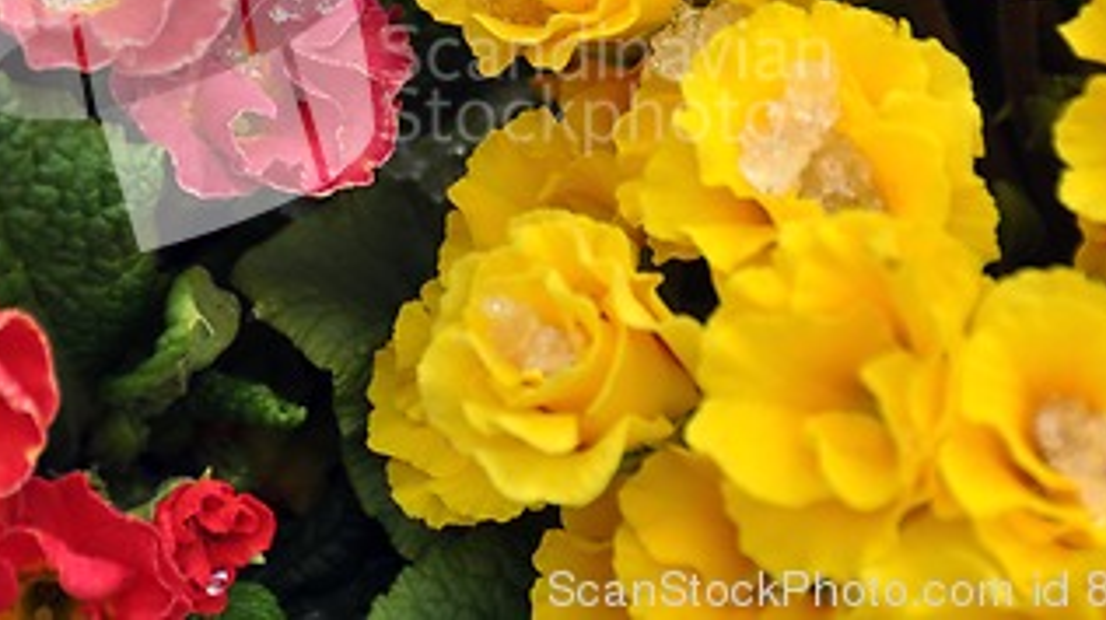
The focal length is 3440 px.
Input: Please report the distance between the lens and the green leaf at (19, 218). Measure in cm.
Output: 37.3
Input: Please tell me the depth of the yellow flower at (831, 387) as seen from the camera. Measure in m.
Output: 0.329
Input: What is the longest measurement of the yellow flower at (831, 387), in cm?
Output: 3.5
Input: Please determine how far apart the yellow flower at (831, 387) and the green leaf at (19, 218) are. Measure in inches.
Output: 3.7
